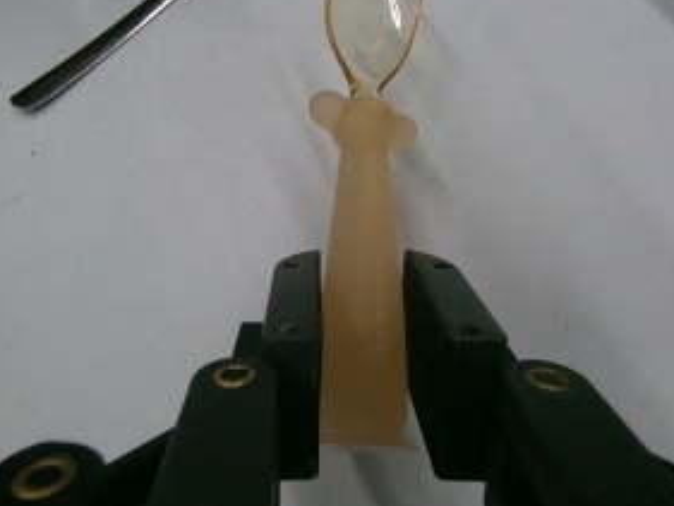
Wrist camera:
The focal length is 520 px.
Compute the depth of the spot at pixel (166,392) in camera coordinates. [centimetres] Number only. 12.0
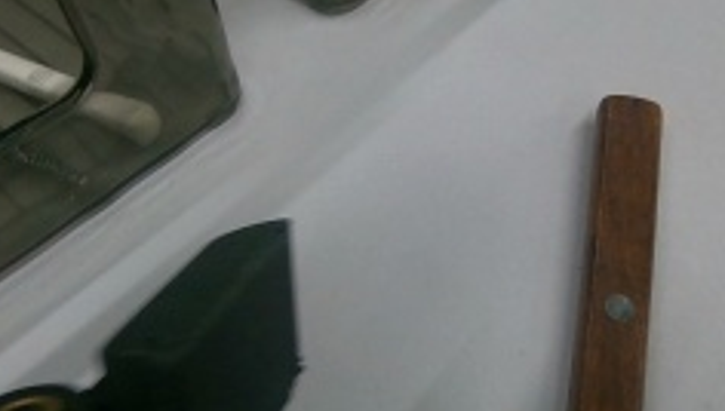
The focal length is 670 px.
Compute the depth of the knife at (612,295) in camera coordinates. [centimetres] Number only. 13.3
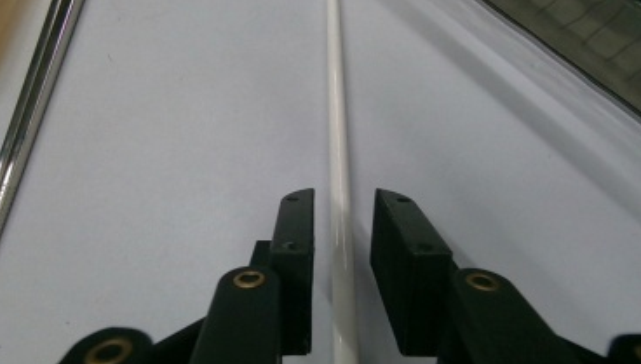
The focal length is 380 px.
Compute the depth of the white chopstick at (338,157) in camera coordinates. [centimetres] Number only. 13.2
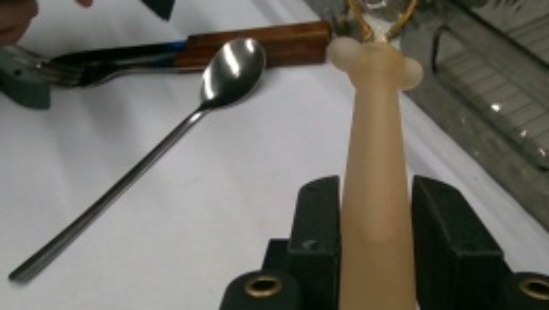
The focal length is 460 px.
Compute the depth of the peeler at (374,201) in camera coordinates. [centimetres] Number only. 8.5
